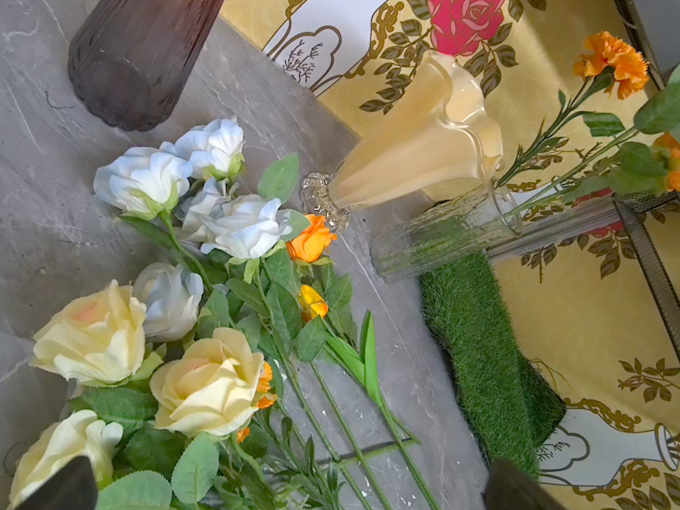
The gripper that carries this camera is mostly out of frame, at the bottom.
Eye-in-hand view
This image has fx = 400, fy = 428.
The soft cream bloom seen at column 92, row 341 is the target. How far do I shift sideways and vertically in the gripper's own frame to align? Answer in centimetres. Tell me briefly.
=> It's 11.4 centimetres to the left and 6.2 centimetres down.
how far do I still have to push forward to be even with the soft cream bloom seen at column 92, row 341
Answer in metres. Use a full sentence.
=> For the fingertips to be even with the soft cream bloom seen at column 92, row 341, the arm must advance 0.128 metres.
